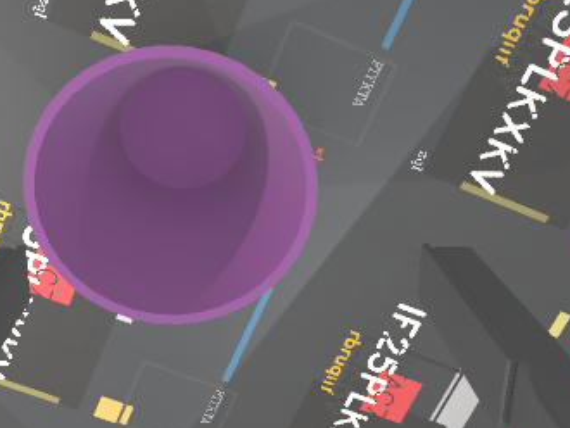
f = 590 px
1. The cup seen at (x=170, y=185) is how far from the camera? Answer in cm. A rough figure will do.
23 centimetres.
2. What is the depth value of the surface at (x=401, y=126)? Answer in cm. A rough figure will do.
24 centimetres.
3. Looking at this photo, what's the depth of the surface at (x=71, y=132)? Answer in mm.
169 millimetres.
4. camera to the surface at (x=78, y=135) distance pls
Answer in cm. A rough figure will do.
18 centimetres.
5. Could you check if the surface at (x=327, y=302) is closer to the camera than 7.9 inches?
No.
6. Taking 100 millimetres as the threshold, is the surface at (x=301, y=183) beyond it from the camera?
Yes.
